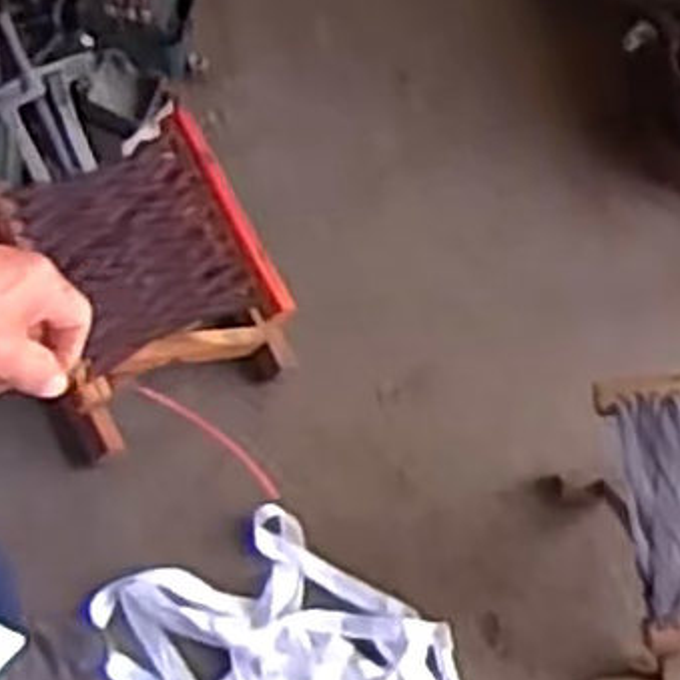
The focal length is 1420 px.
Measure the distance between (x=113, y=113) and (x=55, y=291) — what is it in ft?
3.251

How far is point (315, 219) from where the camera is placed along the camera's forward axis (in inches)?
71.47

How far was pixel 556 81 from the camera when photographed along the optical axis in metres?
1.855

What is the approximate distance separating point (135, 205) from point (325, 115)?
0.427 meters

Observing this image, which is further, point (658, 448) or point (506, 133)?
point (506, 133)

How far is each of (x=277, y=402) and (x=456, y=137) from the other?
1.501 feet

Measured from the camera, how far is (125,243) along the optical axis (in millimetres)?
1499

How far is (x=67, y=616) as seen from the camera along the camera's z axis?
1490 mm

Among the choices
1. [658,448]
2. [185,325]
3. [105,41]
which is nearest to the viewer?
[658,448]

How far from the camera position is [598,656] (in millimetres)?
1499

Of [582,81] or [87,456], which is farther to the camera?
[582,81]

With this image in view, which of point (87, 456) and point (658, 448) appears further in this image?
point (87, 456)

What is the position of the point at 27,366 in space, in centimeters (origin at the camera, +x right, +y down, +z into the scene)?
(-15.6, 1.3, 72.1)

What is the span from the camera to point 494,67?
188.1cm

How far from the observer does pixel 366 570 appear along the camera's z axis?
1.559 meters

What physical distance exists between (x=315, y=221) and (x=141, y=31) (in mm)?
318

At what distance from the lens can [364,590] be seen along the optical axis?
1.523 metres

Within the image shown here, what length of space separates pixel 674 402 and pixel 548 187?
1.771ft

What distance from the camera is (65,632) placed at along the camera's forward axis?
1480 mm

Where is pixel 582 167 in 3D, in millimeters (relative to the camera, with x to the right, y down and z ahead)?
(313, -223, 1810)

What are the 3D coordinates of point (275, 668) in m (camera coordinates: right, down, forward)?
(-0.065, 0.336, 1.462)

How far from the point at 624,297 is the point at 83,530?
0.703 meters

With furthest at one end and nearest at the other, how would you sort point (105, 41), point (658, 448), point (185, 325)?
point (105, 41) > point (185, 325) > point (658, 448)
